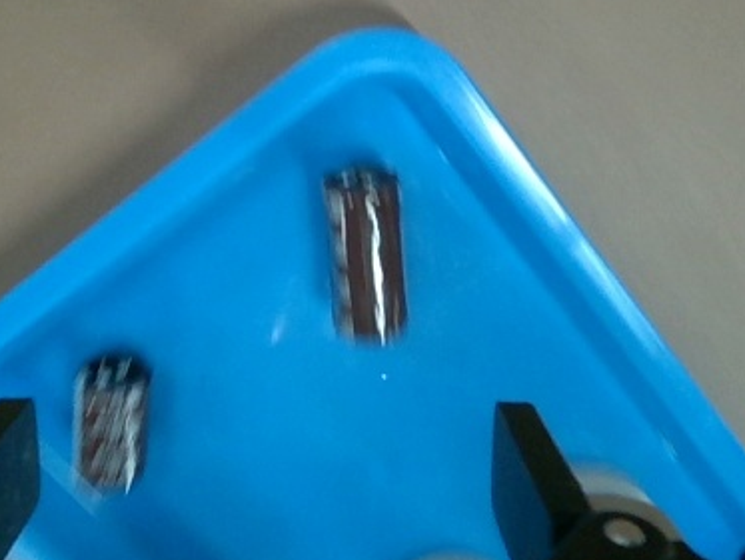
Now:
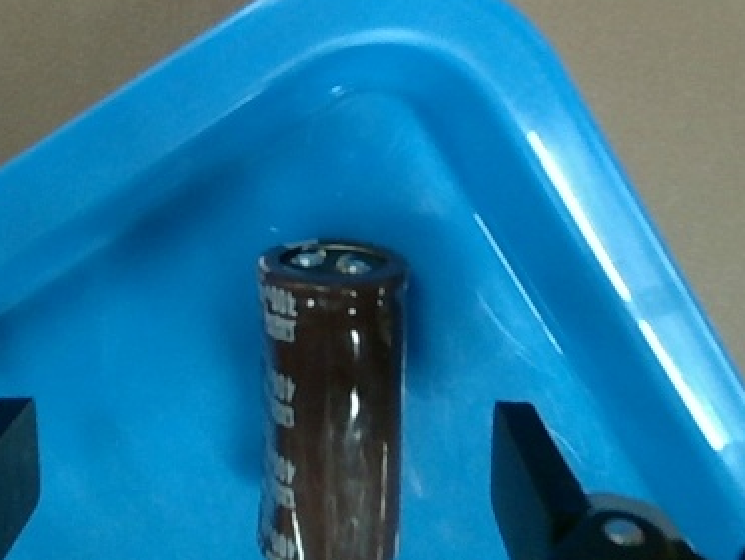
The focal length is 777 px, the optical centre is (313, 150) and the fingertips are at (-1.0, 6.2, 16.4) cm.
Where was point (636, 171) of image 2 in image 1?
[514, 124]
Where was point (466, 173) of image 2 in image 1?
[428, 129]
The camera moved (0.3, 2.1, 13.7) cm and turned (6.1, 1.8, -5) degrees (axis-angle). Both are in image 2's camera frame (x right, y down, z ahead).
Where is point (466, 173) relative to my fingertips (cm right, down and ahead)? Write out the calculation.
Match in image 1: (428, 129)
Lens distortion: small
Without the rotation = (428, 129) rotated by (-6.1, -1.8, 5) degrees = (401, 221)
Shift in x = 401 - 466 = -65 px
Pixels from centre = 401 - 313 = 88 px
Depth = (focal length · move right - pixels from centre · move ahead) / shift = (777 · 0.3 - 88 · 13.7) / (-65) = (233.1 - 1205.6) / (-65) = -972.5 / (-65) = 15.0 cm
Right of the camera = (x - centre x) · depth / focal length = (466 - 313) · 15.0 / 777 = 3.0 cm
Down from the camera = (y - centre y) · depth / focal length = (173 - 150) · 15.0 / 777 = 0.4 cm
From the fingertips = (right, down, depth) - fingertips = (3.0, 0.4, 15.0) - (-1.0, 6.2, 16.4) = (4.0, -5.8, -1.4) cm
Between the fingers? no
